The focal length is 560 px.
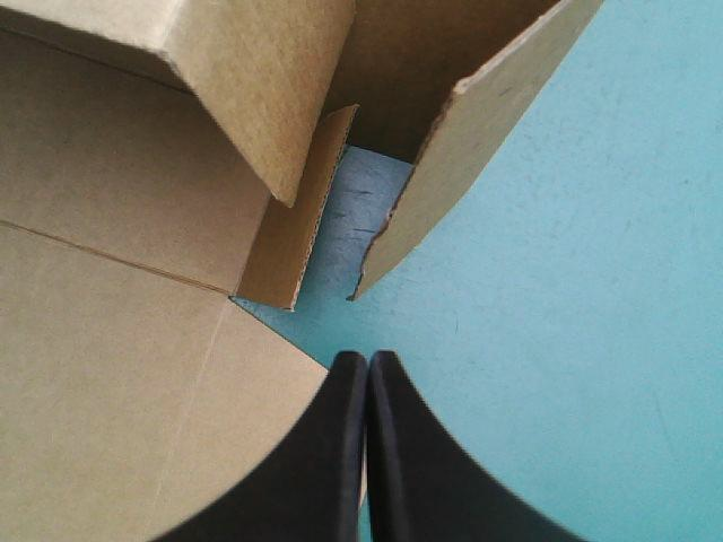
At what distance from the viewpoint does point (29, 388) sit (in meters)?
0.278

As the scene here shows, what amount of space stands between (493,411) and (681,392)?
0.342ft

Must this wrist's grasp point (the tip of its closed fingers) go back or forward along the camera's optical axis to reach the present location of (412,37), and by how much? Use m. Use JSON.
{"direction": "forward", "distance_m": 0.104}

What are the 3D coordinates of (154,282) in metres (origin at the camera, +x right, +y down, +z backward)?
(-0.106, 0.020, -0.289)

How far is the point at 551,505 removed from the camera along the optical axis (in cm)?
29.3

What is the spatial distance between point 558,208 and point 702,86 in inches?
4.48

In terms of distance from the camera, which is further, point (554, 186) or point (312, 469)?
point (554, 186)

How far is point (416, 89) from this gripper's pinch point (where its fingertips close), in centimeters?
17.2

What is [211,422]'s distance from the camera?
28.5cm

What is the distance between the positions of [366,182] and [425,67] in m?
0.081

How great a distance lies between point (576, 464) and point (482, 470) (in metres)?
0.256

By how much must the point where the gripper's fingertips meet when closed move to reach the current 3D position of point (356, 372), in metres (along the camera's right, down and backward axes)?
(-0.002, -0.008, 0.015)

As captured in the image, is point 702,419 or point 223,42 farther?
point 702,419

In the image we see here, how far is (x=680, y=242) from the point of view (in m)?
0.314

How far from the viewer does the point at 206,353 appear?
288 mm

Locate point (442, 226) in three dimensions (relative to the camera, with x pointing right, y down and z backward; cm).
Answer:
(4.5, -1.0, -30.6)

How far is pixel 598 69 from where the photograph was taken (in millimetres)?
323

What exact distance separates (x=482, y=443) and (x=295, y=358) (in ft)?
0.354

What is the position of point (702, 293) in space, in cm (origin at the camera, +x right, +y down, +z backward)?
(18.9, 2.7, -31.2)

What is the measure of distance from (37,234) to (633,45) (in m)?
0.343

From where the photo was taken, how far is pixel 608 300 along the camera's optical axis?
0.308m

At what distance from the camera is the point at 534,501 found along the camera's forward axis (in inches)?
11.53

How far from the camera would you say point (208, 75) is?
5.16 inches

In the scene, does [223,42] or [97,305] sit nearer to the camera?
[223,42]

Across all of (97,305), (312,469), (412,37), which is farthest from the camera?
(97,305)

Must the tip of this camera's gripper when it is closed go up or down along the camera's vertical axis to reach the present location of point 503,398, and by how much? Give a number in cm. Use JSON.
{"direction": "down", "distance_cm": 4.9}

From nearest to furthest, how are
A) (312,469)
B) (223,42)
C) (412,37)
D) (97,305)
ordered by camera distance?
(312,469), (223,42), (412,37), (97,305)
